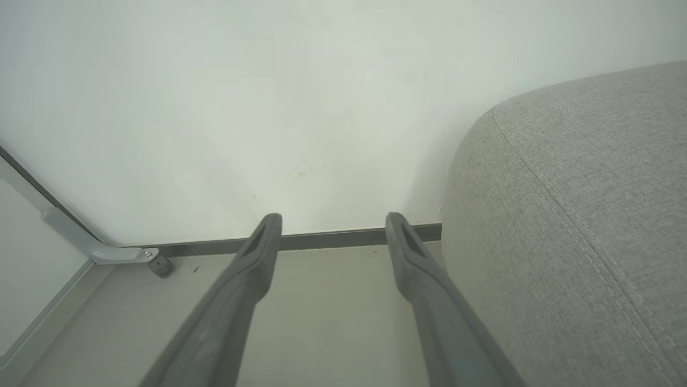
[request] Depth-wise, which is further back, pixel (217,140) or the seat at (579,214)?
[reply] Pixel (217,140).
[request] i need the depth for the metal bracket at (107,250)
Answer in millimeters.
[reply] 660 millimeters.
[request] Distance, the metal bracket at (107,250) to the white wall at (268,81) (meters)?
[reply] 0.642 meters.
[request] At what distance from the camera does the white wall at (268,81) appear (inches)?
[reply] 14.8 inches.
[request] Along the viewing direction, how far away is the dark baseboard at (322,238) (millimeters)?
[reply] 588 millimeters.
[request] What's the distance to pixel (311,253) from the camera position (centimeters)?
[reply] 61.3 centimeters.
